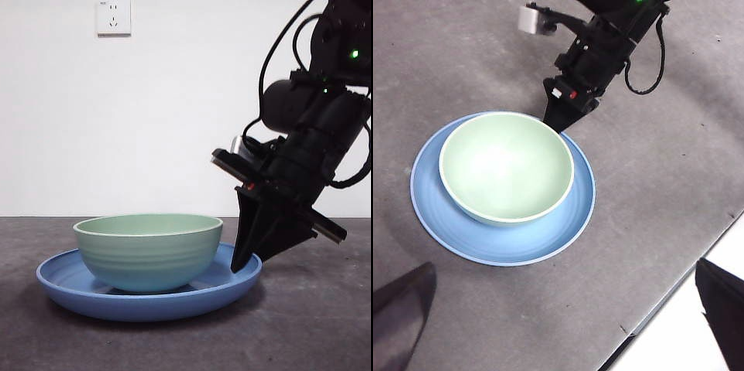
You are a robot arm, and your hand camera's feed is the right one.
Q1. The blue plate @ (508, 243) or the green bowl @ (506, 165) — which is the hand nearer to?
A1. The blue plate

